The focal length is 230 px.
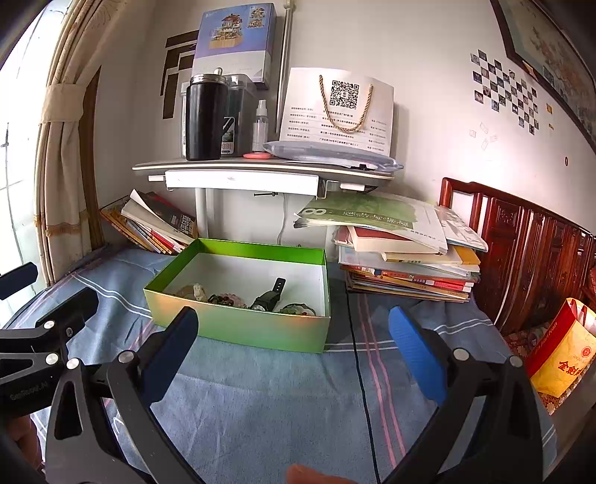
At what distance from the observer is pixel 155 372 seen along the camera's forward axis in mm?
61

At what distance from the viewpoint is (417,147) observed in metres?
0.530

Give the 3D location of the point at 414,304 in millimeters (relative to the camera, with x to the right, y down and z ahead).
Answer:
(237, 124, 397)

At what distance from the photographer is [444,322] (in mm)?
321

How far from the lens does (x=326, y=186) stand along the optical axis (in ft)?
1.052

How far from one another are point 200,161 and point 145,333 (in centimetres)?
28.9

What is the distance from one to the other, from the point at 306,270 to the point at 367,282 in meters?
0.125

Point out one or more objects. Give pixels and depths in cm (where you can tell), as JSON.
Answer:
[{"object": "greenish bangle", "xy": [298, 309]}, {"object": "dark bead bracelet", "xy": [224, 300]}, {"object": "black watch", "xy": [268, 296], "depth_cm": 37.2}, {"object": "open green box", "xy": [238, 328], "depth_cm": 28.7}]

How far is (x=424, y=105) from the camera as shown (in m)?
0.479

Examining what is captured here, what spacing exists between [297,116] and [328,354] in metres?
0.441

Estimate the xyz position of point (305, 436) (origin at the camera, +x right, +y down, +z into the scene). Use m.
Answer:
(0.012, 0.209, 0.180)

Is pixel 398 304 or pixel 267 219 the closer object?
pixel 398 304

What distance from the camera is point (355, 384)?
0.247 metres

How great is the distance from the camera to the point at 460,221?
405 mm

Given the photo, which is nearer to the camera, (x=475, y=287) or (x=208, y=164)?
(x=208, y=164)

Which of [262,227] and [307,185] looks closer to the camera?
[307,185]

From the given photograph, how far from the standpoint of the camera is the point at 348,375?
0.262 meters

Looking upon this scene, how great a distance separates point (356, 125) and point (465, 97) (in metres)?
0.441
